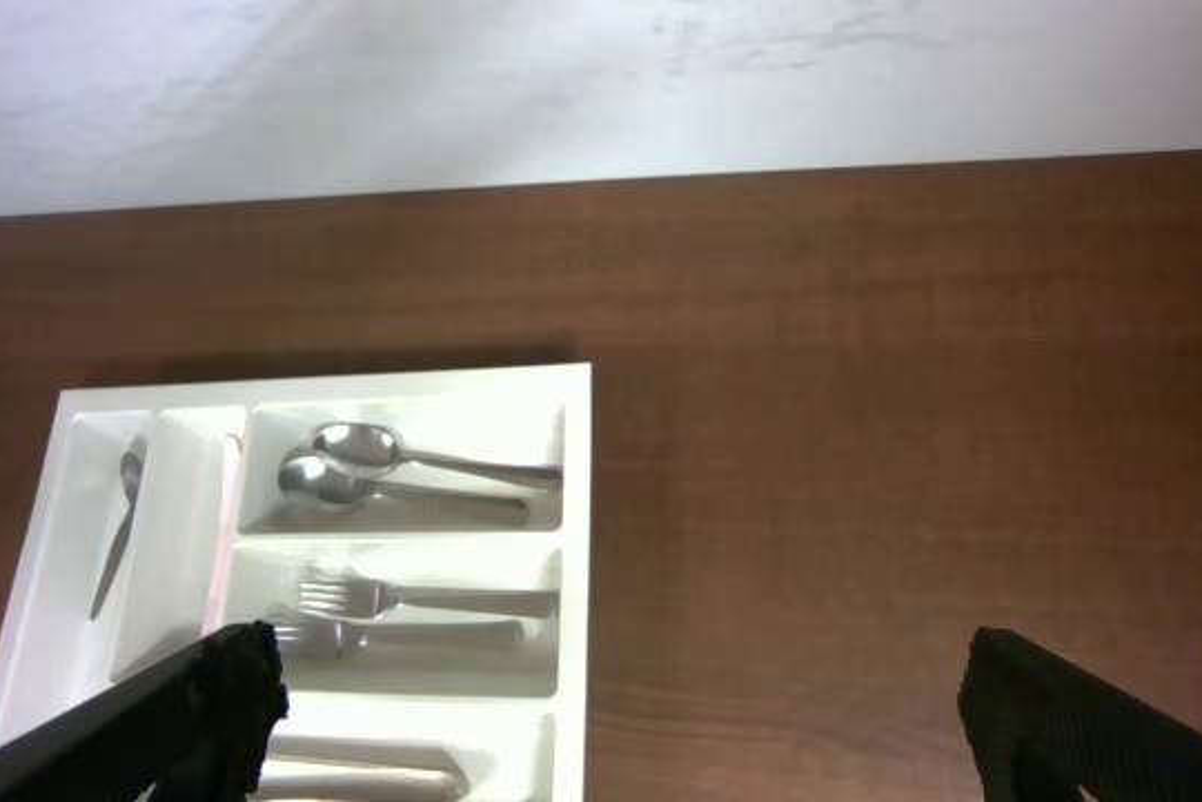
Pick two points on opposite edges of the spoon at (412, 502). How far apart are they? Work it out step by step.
Real size ≈ 18.3 cm
Opposite edges: (278, 472), (513, 525)
Size in pixels = sqrt((513 - 278)^2 + (525 - 472)^2) = 241 px
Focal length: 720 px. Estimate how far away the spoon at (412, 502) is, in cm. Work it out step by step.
Distance from the camera = focal length * real size / size in pixels = 720 * 18.3 / 241 = 54.7 cm
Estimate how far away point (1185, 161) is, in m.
0.526
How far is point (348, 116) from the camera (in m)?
0.552
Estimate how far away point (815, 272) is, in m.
0.547
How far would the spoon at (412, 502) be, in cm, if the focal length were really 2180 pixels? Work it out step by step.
Distance from the camera = focal length * real size / size in pixels = 2180 * 18.3 / 241 = 165.5 cm
